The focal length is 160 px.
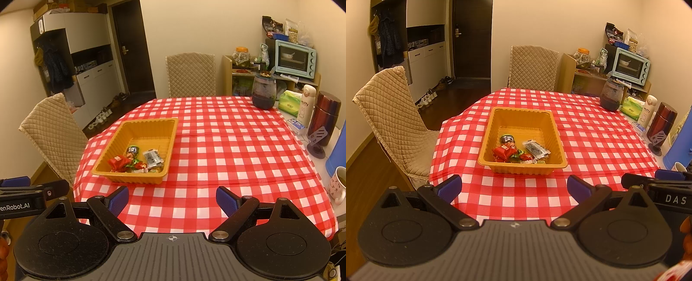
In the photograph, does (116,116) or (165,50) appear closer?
(165,50)

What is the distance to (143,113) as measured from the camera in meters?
0.787

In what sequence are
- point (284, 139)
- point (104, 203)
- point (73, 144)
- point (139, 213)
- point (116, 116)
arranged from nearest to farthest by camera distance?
point (104, 203) → point (139, 213) → point (284, 139) → point (73, 144) → point (116, 116)

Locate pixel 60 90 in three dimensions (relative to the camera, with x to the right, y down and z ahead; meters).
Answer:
(-1.636, -0.857, 1.817)

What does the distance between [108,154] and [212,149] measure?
0.328 metres

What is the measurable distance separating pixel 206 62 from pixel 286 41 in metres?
0.771

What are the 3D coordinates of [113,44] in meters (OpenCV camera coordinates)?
(-1.211, -2.141, 2.628)

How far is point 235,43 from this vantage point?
122.4 centimetres

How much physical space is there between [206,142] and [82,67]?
266.9cm

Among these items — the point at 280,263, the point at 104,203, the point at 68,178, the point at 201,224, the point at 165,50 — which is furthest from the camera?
the point at 165,50

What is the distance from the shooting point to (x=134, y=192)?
16.25 inches

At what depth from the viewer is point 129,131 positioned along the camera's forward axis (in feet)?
1.982

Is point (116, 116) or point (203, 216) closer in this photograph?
point (203, 216)

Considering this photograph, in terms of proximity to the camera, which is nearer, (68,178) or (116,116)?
(68,178)

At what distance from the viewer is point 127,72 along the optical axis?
10.329 feet

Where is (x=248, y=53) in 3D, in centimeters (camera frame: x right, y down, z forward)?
(67.5, -84.7, 114.1)

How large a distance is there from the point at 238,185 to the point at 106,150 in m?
0.395

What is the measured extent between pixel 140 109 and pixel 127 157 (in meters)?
0.426

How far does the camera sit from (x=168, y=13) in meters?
1.144

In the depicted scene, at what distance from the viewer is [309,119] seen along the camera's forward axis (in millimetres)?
514

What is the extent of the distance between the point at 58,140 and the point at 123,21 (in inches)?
118.40

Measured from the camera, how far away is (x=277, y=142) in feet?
1.603

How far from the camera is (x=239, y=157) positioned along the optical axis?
467 mm
